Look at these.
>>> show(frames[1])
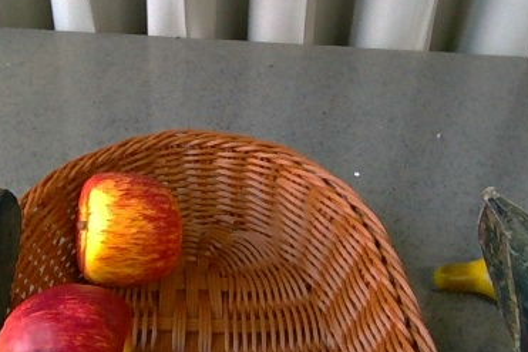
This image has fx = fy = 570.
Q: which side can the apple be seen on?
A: Left.
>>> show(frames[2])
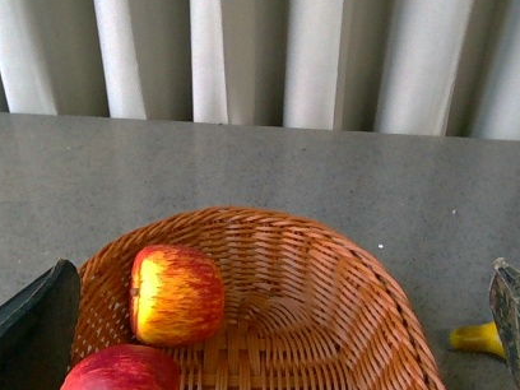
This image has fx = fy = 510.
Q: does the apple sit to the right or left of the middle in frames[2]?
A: Left.
